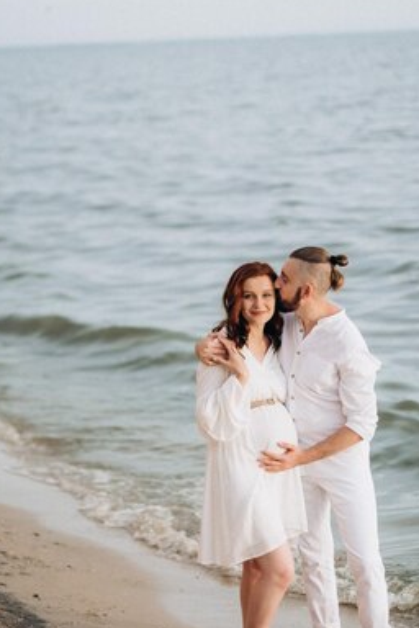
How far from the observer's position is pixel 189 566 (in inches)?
289

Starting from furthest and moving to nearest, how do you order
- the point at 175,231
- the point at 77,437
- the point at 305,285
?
1. the point at 175,231
2. the point at 77,437
3. the point at 305,285

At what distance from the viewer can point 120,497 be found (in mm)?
8685

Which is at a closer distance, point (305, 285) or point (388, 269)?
point (305, 285)

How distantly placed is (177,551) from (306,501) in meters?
2.13

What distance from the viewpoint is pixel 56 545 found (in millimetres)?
7558

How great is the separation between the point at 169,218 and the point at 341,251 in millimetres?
5234

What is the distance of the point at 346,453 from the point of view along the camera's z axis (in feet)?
17.8

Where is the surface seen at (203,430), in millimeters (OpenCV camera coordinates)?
(-23, 464, 5273)

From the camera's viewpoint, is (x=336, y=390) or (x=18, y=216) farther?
(x=18, y=216)

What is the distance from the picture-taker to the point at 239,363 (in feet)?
17.1

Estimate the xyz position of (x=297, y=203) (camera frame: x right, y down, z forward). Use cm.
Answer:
(152, -191, 2307)

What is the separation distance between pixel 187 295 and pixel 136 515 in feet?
25.3

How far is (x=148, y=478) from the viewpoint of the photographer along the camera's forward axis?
9152mm

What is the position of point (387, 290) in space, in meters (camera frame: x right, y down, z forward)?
(1.98, -0.26, 14.88)

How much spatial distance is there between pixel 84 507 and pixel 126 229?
13.5 meters

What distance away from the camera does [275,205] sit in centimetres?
2312

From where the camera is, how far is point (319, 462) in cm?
549

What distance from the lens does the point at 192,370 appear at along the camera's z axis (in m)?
12.3

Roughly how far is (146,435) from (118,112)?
155 feet

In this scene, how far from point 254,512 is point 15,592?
1730 millimetres

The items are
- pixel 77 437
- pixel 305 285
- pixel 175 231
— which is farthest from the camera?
pixel 175 231

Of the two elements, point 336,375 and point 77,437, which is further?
point 77,437
